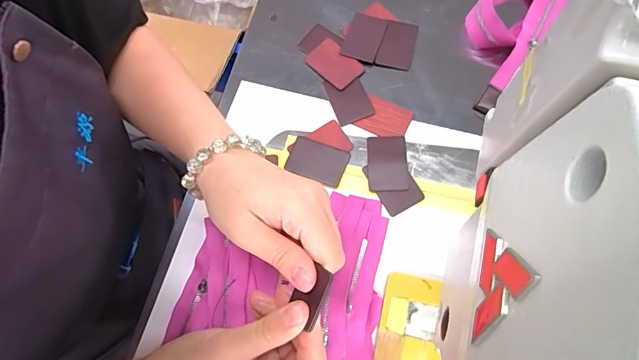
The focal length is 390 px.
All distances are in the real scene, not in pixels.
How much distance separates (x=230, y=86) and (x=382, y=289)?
0.25 metres

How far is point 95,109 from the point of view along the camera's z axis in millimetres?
287

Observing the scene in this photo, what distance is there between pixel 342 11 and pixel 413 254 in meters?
0.25

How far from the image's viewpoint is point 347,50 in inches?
15.02

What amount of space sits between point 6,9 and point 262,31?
23.1cm

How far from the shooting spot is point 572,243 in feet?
0.30

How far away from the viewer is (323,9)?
40.1cm

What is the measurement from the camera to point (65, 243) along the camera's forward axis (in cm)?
25.3

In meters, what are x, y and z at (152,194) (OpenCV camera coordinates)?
(-0.177, 0.015, 0.433)

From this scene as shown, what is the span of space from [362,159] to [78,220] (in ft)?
0.71

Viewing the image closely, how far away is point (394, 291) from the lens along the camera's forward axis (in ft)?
1.02

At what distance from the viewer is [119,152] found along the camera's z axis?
327mm

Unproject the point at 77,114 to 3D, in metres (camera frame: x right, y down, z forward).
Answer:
(-0.155, -0.042, 0.265)

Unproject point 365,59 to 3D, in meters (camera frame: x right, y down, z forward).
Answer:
(0.046, -0.118, 0.377)

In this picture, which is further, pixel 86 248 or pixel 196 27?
pixel 196 27

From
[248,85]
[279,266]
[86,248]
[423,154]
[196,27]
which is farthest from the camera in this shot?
[196,27]

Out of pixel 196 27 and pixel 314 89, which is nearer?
pixel 314 89

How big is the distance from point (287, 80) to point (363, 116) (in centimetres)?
8.4

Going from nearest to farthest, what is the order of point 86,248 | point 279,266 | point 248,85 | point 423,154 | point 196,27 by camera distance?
1. point 279,266
2. point 86,248
3. point 423,154
4. point 248,85
5. point 196,27

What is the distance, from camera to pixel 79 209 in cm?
26.6

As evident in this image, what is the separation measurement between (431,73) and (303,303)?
258 mm

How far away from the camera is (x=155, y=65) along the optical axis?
32.9cm
